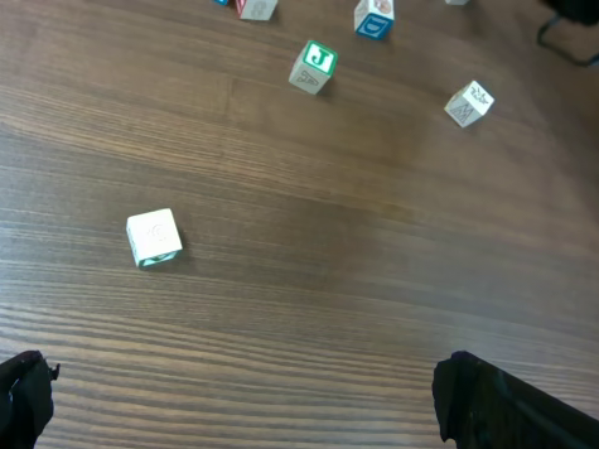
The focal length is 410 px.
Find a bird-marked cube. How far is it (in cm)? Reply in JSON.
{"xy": [469, 105], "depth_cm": 41.8}
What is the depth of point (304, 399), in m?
0.305
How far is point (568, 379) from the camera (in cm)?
38.9
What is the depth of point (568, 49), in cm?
55.7
